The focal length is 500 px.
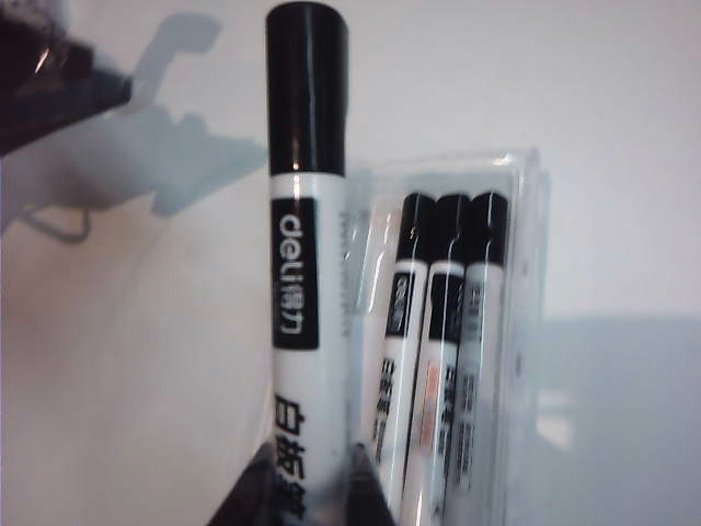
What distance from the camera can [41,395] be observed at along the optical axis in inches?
11.02

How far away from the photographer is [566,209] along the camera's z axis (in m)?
0.210

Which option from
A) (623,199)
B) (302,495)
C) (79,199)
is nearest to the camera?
(302,495)

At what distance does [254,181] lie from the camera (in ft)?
0.904

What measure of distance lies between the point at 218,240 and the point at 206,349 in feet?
0.193

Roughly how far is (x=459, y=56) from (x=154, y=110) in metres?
0.195

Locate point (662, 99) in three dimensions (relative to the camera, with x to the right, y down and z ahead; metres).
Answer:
(0.129, -0.069, 0.211)

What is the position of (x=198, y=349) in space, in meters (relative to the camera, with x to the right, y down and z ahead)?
(-0.080, 0.044, 0.253)

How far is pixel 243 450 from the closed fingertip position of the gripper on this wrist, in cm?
14.5

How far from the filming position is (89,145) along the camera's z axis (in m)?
0.336

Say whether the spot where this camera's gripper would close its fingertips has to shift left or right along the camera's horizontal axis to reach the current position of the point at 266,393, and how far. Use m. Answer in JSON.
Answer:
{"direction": "left", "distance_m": 0.033}

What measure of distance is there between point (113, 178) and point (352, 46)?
170mm

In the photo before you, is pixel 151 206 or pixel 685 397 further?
pixel 151 206

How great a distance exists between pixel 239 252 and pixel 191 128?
9.7 cm

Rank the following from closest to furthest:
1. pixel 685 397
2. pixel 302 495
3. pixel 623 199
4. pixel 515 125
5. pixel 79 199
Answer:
pixel 302 495 → pixel 685 397 → pixel 623 199 → pixel 515 125 → pixel 79 199

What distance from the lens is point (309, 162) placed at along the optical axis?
0.086 meters

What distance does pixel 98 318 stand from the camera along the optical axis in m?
0.283

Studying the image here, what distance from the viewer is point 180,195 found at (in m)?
0.291

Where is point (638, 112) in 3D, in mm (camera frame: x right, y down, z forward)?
(120, -63, 213)

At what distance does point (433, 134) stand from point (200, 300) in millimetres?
147

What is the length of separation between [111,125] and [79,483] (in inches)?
8.67

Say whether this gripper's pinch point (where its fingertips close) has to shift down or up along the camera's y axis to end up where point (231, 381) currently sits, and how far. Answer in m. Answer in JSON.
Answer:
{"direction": "down", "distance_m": 0.021}

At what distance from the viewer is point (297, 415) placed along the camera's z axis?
8.7 centimetres

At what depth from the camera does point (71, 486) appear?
0.253 m

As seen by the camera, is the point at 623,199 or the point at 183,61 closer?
the point at 623,199

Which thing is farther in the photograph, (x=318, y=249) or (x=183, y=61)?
(x=183, y=61)

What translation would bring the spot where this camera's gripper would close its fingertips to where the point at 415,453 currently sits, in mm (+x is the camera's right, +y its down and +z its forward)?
(31, 33, 88)
